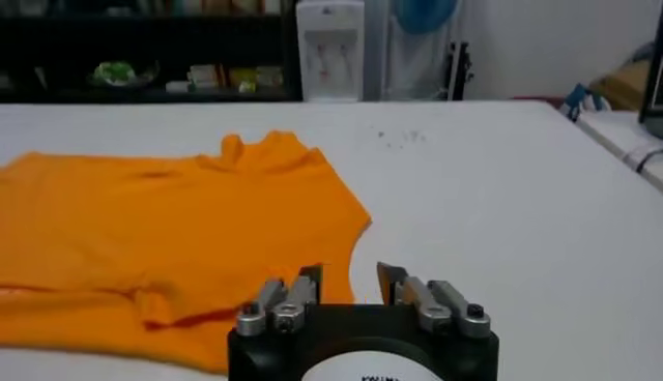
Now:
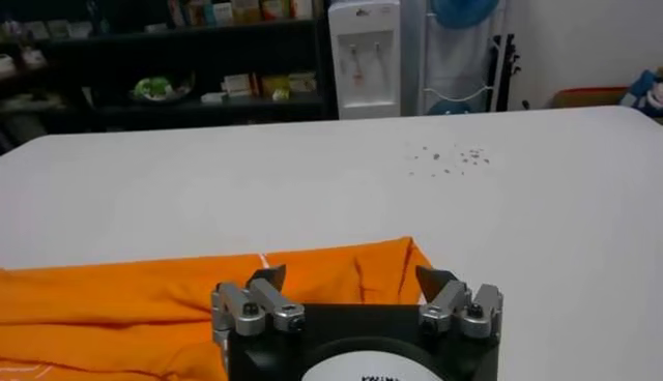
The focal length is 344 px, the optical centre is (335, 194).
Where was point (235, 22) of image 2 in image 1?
[203, 11]
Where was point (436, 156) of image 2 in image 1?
[382, 135]
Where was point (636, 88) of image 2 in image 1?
[571, 98]
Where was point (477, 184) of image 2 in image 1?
[413, 157]
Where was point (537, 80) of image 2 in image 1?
[488, 87]
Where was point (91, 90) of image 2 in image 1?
[45, 71]
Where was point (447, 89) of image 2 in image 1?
[407, 90]
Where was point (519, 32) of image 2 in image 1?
[473, 41]
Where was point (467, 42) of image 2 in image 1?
[427, 48]
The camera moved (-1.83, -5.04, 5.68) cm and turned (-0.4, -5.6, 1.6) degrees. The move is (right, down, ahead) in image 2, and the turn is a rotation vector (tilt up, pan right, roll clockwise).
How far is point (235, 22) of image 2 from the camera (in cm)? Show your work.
Same point in image 1: (203, 11)
Lens distortion: small
With the camera's turn undone = (203, 11) rotated by (0.4, 5.6, -1.6) degrees = (235, 17)
Parallax in y = 17 - 22 = -5 px, too small to triangulate
Estimated depth ~ 171.4 cm
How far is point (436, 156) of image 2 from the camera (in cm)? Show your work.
Same point in image 1: (382, 135)
Lens distortion: small
With the camera's turn undone = (382, 135) rotated by (0.4, 5.6, -1.6) degrees = (415, 130)
Parallax in y = 130 - 156 = -26 px
Pixels from centre = 130 - 194 = -64 px
Depth = (focal length * move down - pixels from centre * move ahead) / parallax = (344 * (-5.04) - (-64) * 5.68) / (-26) = (-1733.76 - (-363.52)) / (-26) = -1370.24 / (-26) = 52.7 cm
